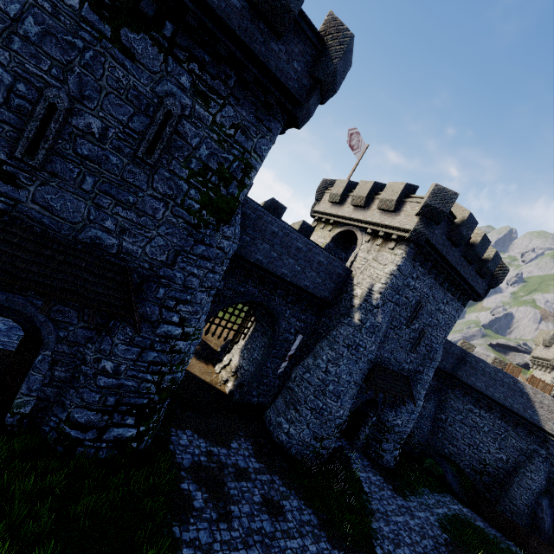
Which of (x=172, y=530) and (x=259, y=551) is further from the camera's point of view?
(x=259, y=551)

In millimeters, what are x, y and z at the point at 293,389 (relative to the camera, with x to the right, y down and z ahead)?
(993, 6949, 17172)

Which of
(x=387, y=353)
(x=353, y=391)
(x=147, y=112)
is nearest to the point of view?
(x=147, y=112)

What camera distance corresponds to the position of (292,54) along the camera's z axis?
29.9ft

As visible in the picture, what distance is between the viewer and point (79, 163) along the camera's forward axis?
25.7 ft

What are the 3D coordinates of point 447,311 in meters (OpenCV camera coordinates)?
(12.47, 2.49, 20.20)

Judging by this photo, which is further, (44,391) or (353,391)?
(353,391)

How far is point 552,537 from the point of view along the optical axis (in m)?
19.9

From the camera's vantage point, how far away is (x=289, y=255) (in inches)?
612

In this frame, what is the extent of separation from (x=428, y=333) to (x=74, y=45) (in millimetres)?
22916

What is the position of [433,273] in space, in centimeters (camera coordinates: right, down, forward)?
(1005, -19, 1781)

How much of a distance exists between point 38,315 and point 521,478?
33.8 m

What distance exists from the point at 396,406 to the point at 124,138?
2264cm

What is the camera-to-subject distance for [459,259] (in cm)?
1780

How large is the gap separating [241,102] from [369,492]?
20.8 metres

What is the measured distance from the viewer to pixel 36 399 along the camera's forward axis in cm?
927

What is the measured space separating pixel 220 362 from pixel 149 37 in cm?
1873

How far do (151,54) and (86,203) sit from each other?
4634 mm

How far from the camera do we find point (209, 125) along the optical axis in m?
9.08

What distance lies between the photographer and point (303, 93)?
382 inches

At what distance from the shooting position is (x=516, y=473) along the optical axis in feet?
74.4

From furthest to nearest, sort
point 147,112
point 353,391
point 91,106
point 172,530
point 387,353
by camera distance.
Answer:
1. point 387,353
2. point 353,391
3. point 172,530
4. point 147,112
5. point 91,106
